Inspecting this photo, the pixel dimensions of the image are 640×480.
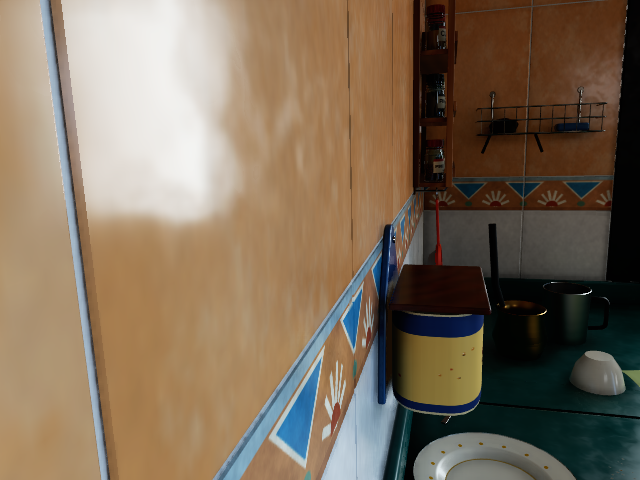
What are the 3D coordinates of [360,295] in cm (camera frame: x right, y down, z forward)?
(3.9, 5.3, 47.6)

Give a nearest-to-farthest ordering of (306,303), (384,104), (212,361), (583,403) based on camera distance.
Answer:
(212,361) < (306,303) < (384,104) < (583,403)

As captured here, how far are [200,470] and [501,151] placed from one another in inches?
59.62

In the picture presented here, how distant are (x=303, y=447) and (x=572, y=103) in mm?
1466

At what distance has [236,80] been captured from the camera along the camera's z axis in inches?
7.59

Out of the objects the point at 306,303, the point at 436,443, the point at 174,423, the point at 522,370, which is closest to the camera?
the point at 174,423

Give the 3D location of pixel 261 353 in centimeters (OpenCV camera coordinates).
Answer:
(-2.6, 5.1, 22.4)

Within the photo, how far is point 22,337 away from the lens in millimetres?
98

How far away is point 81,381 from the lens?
0.373 ft

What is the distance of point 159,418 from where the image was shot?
0.145m

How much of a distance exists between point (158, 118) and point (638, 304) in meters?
1.689

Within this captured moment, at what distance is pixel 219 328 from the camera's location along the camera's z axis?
0.182 metres

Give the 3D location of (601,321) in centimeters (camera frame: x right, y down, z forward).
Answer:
(77.1, 22.3, 137.1)

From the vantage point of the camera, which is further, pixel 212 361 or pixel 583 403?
pixel 583 403

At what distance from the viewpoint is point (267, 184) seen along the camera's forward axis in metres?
0.228

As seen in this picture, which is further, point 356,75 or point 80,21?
point 356,75

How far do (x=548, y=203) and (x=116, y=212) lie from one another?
1.580 meters

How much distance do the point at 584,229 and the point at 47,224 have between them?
1.640m

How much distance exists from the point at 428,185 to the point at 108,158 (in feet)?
3.413

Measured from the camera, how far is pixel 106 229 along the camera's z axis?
4.76 inches

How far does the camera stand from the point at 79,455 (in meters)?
0.113

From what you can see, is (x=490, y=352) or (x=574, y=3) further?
(x=574, y=3)

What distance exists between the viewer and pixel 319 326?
333 millimetres
